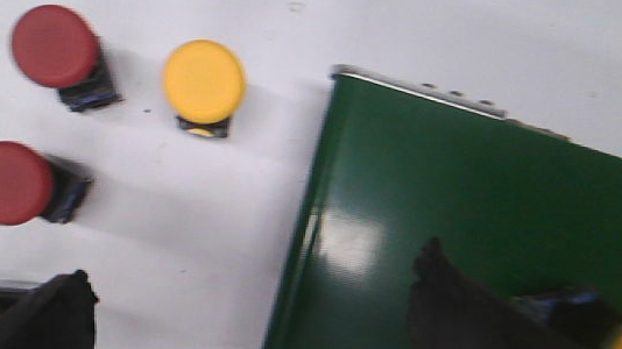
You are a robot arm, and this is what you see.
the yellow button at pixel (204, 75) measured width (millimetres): 36
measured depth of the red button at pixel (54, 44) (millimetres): 259
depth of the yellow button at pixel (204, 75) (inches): 10.3
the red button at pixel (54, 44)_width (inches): 1.5
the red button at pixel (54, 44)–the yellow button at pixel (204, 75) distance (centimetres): 6.9
